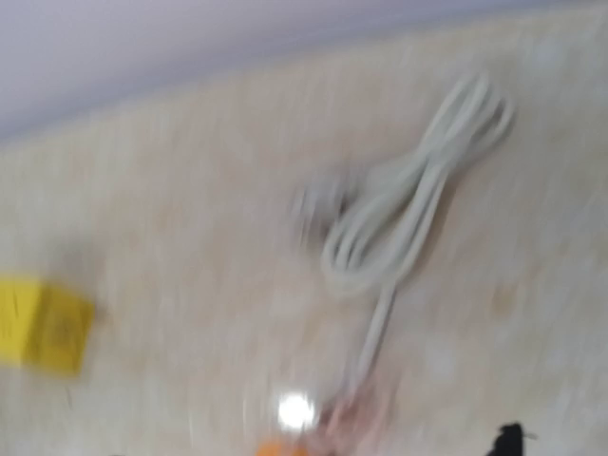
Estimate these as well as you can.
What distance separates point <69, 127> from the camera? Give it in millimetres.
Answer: It's about 454mm away.
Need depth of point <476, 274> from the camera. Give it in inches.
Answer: Roughly 11.3in from the viewpoint.
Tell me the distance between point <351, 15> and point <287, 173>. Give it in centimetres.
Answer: It comes to 14.9cm.
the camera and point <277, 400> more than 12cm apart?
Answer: Yes
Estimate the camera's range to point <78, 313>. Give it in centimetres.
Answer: About 33.3cm.
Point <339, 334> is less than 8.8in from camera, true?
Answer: No
